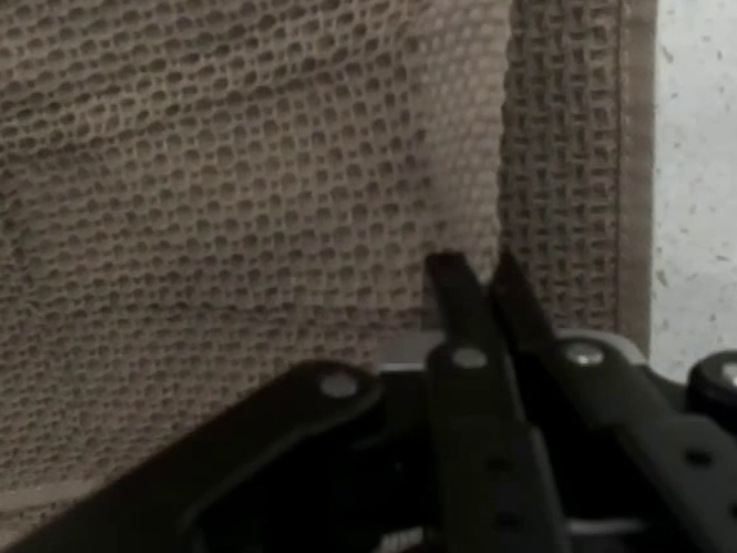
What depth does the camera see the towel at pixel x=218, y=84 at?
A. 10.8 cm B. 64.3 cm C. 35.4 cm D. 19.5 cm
D
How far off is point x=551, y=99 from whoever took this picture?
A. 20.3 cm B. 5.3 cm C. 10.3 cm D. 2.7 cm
A
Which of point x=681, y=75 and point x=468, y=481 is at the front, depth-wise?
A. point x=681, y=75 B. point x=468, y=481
B
